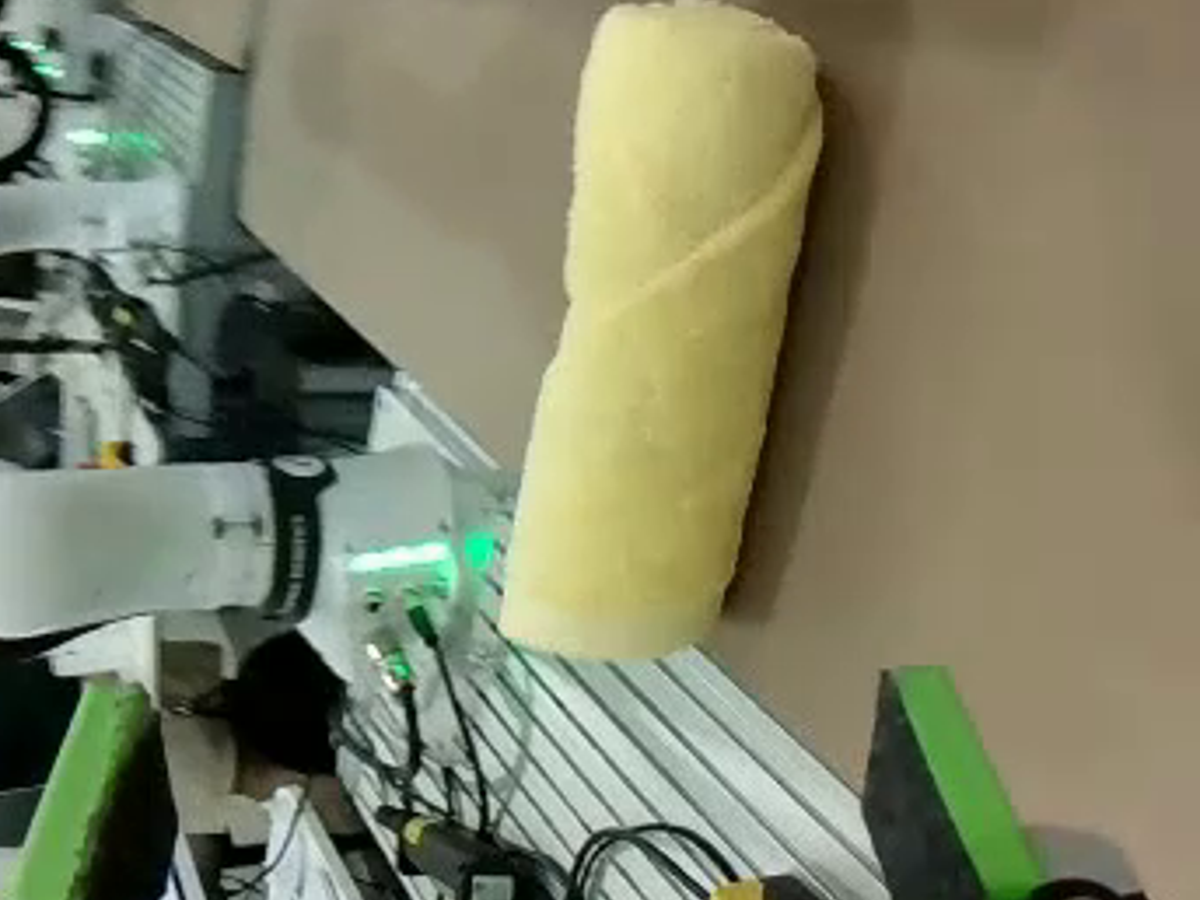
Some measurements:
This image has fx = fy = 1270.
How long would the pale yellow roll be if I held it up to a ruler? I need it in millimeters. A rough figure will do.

215 mm

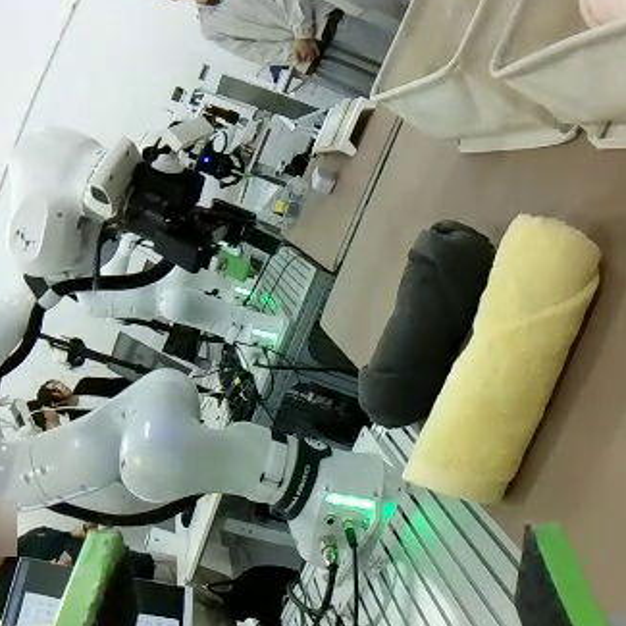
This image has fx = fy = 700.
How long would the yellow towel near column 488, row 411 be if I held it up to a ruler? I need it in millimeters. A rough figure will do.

211 mm

